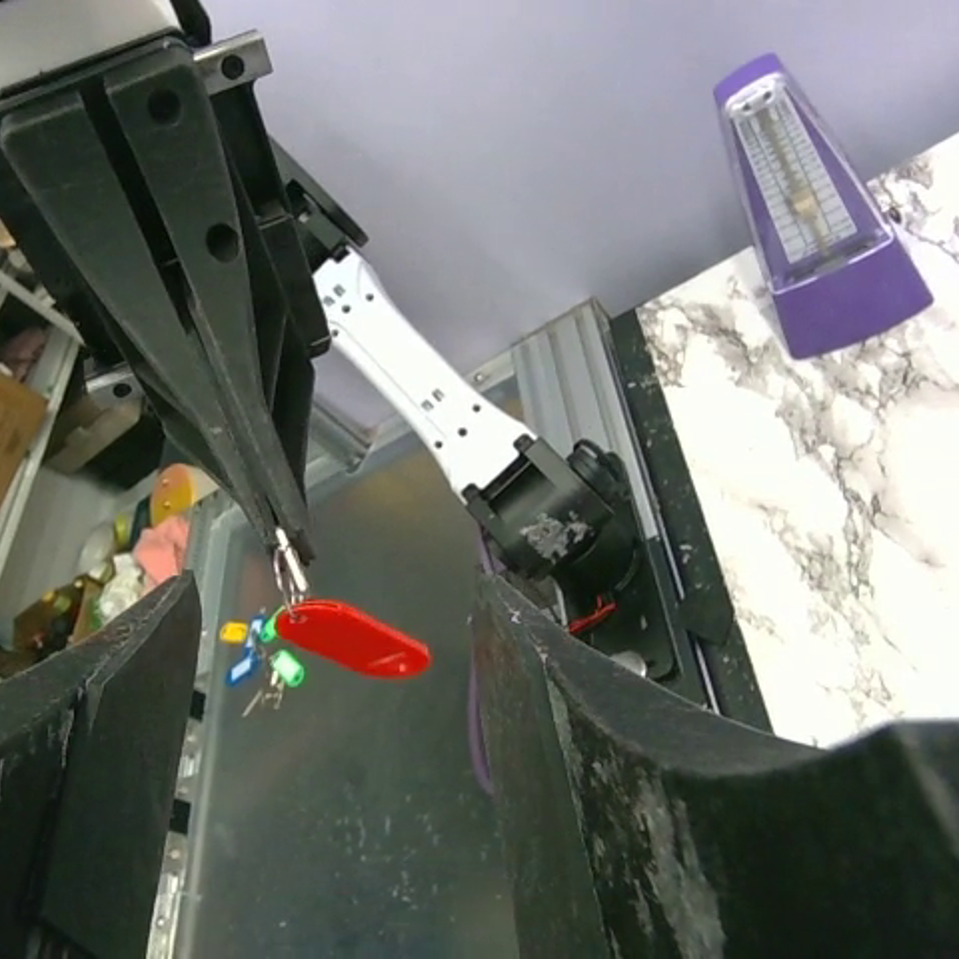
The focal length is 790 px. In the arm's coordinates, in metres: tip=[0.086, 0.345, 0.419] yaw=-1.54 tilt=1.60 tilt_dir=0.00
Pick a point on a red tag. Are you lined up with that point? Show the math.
Red tag: at (324, 628)
Going straight down, the gripper lands at: (861, 953)
Gap right in the picture: about -0.024 m
Gap up in the picture: about 0.012 m
Picture right, in the arm's axes = (cos(yaw), sin(yaw)) = (cos(-1.54), sin(-1.54)) = (0.031, -1.000)
Picture up, in the arm's axes = (-sin(yaw), cos(yaw)) = (1.000, 0.031)
Move = gap right * picture right + gap up * picture up = -0.024 * (0.031, -1.000) + 0.012 * (1.000, 0.031) = (0.011, 0.024) m
Target = tip + move = (0.086, 0.345) + (0.011, 0.024) = (0.097, 0.369) m
Distance to move = sqrt(0.011^2 + 0.024^2) = 0.026 m
Lined up (within 0.02 m)? 0.026 >= 0.02, so no
